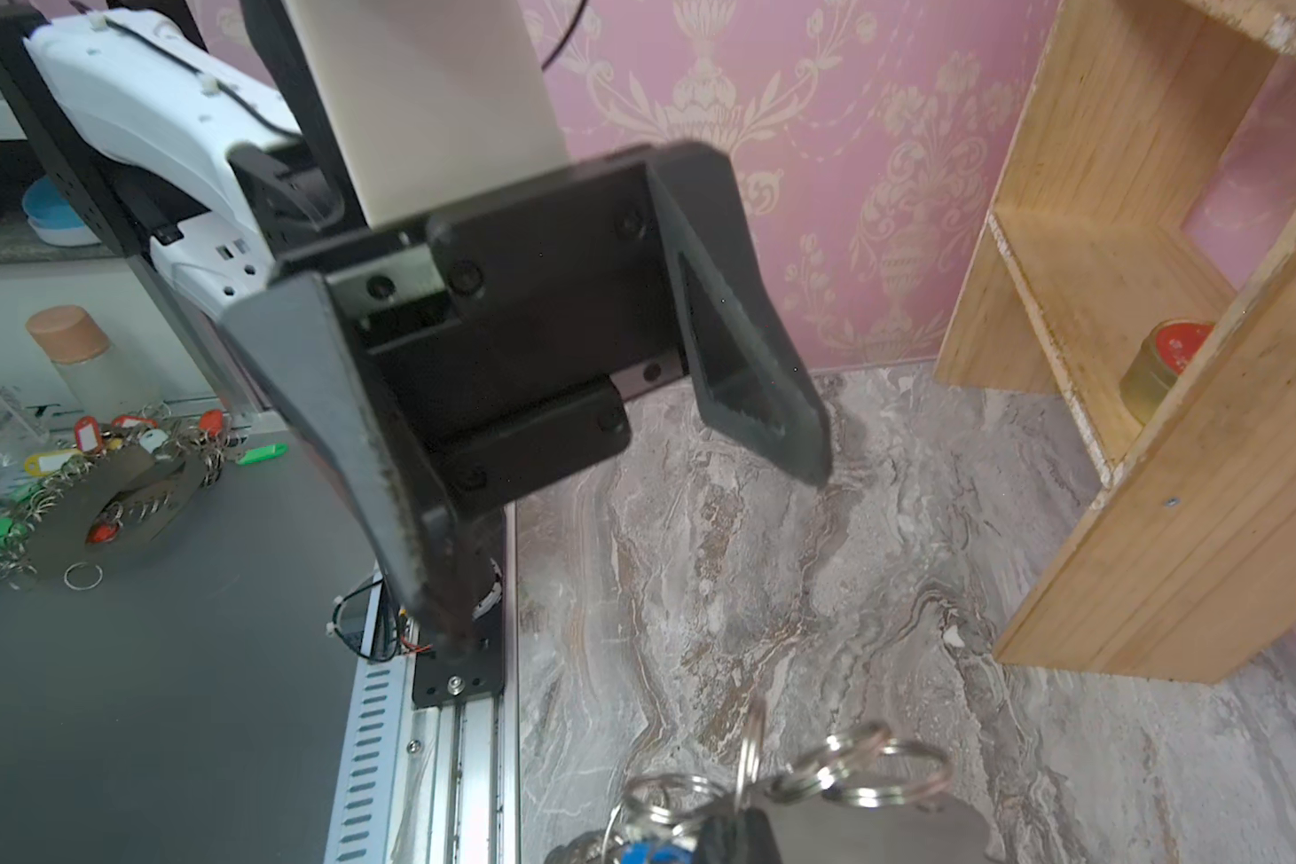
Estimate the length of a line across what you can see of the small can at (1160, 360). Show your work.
Actual size ≈ 7.5 cm
Endpoints: (1127, 408), (1189, 320)
Size in the image = √((1189 - 1127)² + (408 - 320)²) = 108 px
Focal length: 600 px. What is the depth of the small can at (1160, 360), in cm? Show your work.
Distance = focal length × actual size / size in the image = 600 × 7.5 / 108 = 41.7 cm
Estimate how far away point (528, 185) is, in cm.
14.2
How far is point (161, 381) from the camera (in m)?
0.69
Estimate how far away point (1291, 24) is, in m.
0.28
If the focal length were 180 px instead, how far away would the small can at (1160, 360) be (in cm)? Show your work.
Distance = focal length × actual size / size in the image = 180 × 7.5 / 108 = 12.5 cm
